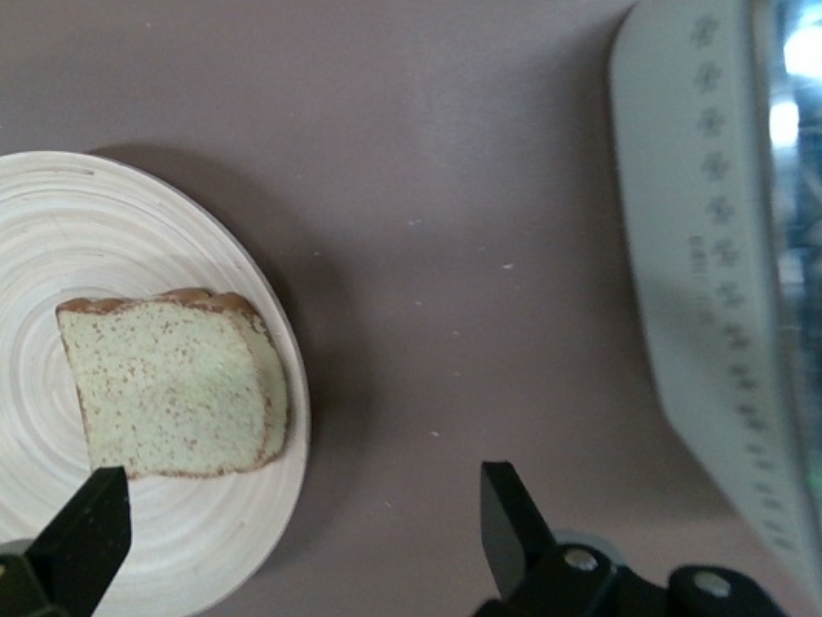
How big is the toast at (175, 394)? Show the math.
True size ≈ 11.5 cm
Edge pixels: (166, 293), (183, 476)
Apparent size = √((183 - 166)² + (476 - 293)²) = 184 px
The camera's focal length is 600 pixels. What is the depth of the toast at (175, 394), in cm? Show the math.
Depth = focal length × true size / apparent size = 600 × 11.5 / 184 = 37.5 cm
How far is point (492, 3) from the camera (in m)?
0.319
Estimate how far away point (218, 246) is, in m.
0.331
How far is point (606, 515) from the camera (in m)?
0.342
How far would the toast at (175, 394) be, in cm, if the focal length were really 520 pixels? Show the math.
Depth = focal length × true size / apparent size = 520 × 11.5 / 184 = 32.5 cm
